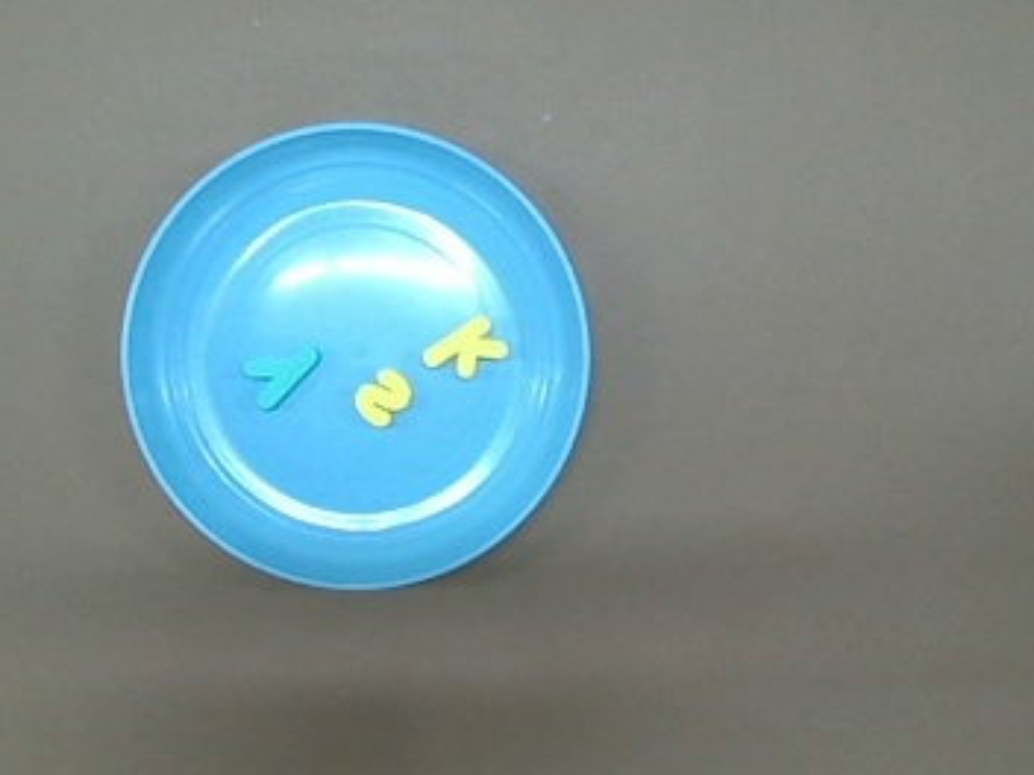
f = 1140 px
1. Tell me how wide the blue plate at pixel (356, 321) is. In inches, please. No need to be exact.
It measures about 8 in.
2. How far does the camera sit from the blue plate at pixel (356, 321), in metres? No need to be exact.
Estimated at 0.50 m.
